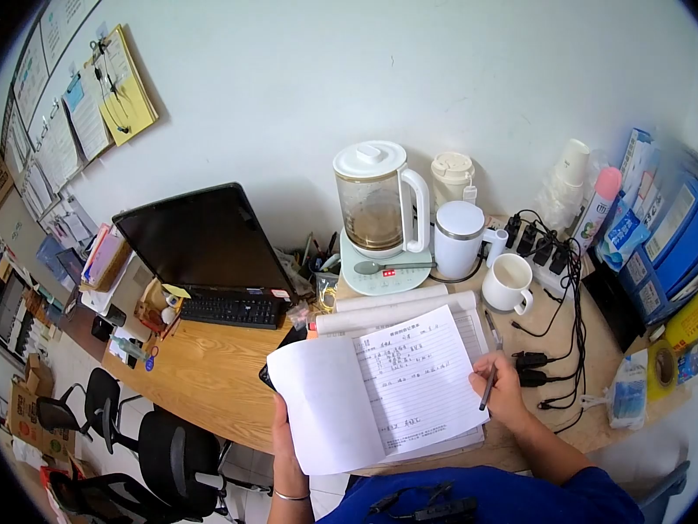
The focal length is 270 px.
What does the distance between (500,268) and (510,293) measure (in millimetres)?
65

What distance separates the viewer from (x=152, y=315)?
796 mm

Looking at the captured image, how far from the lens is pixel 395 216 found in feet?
1.695

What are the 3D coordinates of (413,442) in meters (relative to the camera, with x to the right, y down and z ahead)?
(0.092, 0.268, 0.324)

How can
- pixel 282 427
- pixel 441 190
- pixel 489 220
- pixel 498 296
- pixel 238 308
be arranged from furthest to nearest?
pixel 238 308, pixel 489 220, pixel 441 190, pixel 498 296, pixel 282 427

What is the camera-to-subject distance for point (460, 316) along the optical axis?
442 mm

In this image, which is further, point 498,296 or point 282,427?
point 498,296

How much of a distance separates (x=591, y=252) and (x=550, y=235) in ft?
0.699

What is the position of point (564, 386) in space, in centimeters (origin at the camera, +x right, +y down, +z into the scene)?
(37.8, 22.5, 32.1)

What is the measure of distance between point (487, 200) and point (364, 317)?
0.387 metres

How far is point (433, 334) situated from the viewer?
0.410 m

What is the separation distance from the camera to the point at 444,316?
0.412 m

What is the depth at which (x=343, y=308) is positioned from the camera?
19.31 inches

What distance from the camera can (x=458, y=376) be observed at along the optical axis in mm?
363

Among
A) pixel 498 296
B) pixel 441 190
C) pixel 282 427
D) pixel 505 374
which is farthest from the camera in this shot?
pixel 441 190

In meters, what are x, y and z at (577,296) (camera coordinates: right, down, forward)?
(0.442, 0.069, 0.378)

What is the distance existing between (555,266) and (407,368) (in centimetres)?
36.5

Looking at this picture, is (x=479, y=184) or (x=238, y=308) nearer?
(x=479, y=184)

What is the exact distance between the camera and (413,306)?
46.2 centimetres

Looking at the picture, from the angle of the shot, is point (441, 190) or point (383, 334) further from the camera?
point (441, 190)

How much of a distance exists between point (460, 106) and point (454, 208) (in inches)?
7.95

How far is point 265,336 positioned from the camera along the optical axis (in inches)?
28.90

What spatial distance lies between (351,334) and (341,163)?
297mm
